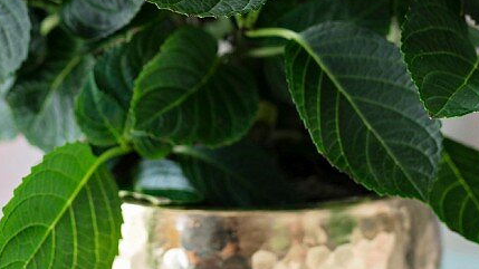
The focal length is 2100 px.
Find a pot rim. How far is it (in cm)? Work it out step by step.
Pixel: (268, 210)
Opposite edges: (123, 204), (425, 204)
Size in the image = 425 - 123 = 302 px
Physical size ≈ 15.5 cm
Distance from the camera = focal length * physical size / size in the image = 2100 * 15.5 / 302 = 107.8 cm
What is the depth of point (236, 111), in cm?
103.1
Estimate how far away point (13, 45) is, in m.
1.029
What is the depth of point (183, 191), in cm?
108.9
